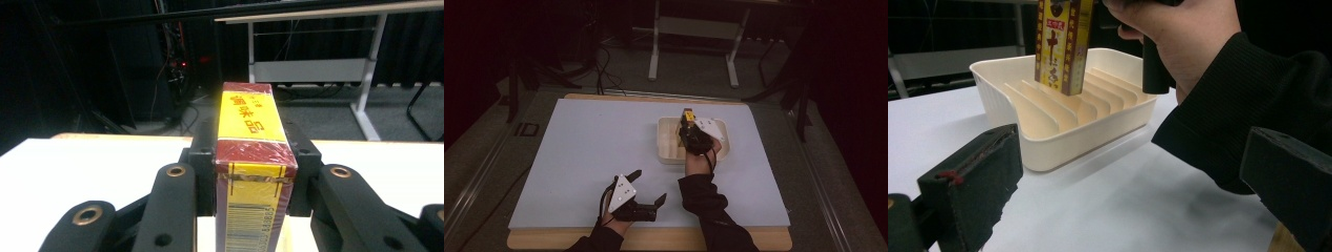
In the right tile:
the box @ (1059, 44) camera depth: 0.246 m
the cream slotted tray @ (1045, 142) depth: 0.224 m
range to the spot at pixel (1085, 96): 0.304 m
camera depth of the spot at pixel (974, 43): 1.645 m
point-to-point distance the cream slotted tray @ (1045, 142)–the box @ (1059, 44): 0.107 m
